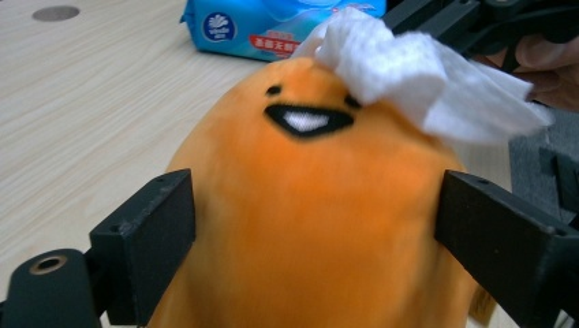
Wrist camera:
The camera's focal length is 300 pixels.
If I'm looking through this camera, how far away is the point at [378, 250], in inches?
4.0 in.
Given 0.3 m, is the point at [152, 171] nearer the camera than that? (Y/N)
Y.
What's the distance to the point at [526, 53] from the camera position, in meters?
0.137 m.
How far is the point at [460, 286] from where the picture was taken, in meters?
0.098 m.
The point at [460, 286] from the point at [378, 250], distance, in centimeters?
2.9 cm.
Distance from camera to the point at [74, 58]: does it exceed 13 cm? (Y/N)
Y.
